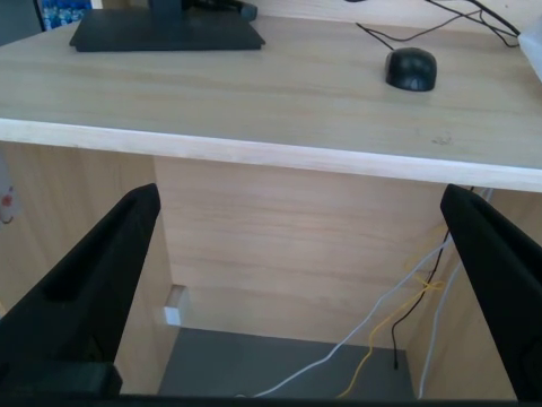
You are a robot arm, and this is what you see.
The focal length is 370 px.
### how far away is the point at column 500, row 303 from the camera in this shot
[1] 174 millimetres
[2] 314 millimetres
[3] 567 millimetres
[4] 97 millimetres
4

### how far away is the point at column 302, row 390 from the camera in this shot
[1] 2117 millimetres
[2] 4516 millimetres
[3] 992 millimetres
3

### how far away is the point at column 117, row 260 from the camera in this shot
[1] 96 millimetres
[2] 143 millimetres
1

### how far away is the point at column 191, row 251 from the camera in this shot
[1] 3390 millimetres
[2] 1768 millimetres
[3] 922 millimetres
[4] 481 millimetres
3

### how far away is the point at column 218, row 339 from the camera in this shot
[1] 2231 millimetres
[2] 1083 millimetres
2

### how far away is the point at column 377, row 121 from the camera in this shot
[1] 271 millimetres
[2] 136 millimetres
1

### Based on this photo, what's the distance between the point at column 46, row 48 and the point at column 500, row 303?
[1] 445 millimetres
[2] 914 millimetres
1

